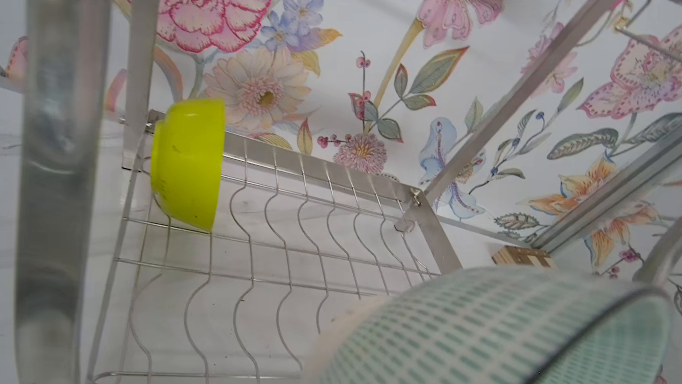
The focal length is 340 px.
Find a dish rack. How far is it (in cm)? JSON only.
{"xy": [221, 304], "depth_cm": 32.3}
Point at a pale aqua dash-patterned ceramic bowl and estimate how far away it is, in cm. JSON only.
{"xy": [532, 376], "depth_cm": 4.8}
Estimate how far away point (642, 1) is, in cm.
42.8
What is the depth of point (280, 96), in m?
0.475
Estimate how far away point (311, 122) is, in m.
0.506
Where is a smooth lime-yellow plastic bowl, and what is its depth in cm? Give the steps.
Pixel: (188, 139)
Edges: (151, 160), (222, 166)
Size in pixels = sqrt((222 - 151)^2 + (166 - 160)^2) = 71 px
Physical size: about 5.7 cm
Depth = focal length * physical size / size in pixels = 340 * 5.7 / 71 = 27.3 cm
